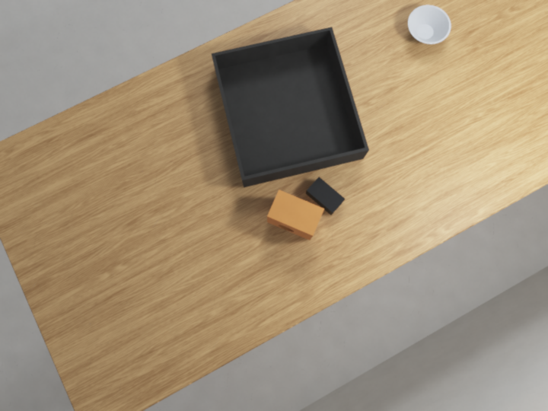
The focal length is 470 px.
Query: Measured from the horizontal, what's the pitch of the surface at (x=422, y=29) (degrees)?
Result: 2
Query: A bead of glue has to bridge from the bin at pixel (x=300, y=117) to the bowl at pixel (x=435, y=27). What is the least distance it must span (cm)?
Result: 17.1
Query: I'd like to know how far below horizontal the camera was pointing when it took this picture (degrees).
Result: 79
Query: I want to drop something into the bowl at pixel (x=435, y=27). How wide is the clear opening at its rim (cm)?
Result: 8.7
